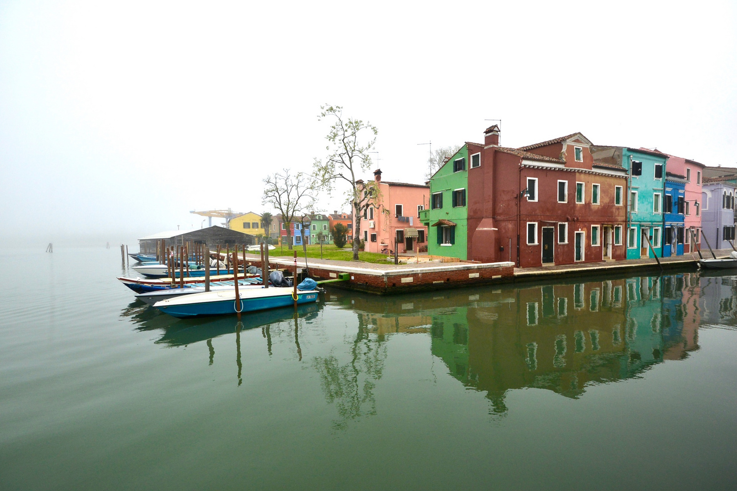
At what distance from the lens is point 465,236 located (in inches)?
910

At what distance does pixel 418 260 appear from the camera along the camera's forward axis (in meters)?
24.0

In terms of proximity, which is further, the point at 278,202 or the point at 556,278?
the point at 278,202

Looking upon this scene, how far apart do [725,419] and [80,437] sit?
9.88 meters

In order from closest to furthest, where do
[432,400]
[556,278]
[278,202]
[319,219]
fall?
[432,400] → [556,278] → [278,202] → [319,219]

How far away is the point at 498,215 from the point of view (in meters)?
21.3

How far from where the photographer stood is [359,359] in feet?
26.4

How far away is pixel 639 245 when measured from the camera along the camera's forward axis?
89.7 feet

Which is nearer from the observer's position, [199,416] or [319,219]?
[199,416]

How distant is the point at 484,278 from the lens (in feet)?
59.2

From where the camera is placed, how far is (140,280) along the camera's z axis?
18.0 meters

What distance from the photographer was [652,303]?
533 inches

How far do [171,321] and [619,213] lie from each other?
30.1 m

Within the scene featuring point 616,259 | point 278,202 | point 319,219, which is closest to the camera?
point 616,259

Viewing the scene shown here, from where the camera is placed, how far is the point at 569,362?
7.45 meters

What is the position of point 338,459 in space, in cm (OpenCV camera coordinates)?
(-38, 278, 434)

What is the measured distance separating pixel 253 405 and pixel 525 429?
14.6ft

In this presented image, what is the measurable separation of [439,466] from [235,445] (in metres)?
2.80

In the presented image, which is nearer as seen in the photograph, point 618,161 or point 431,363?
point 431,363

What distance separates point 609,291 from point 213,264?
92.5ft

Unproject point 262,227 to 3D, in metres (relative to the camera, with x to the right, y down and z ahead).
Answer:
(-23.00, -3.98, 72.06)

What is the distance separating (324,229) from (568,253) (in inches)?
1982

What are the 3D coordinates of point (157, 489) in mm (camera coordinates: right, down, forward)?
(-2480, 2873, 3920)
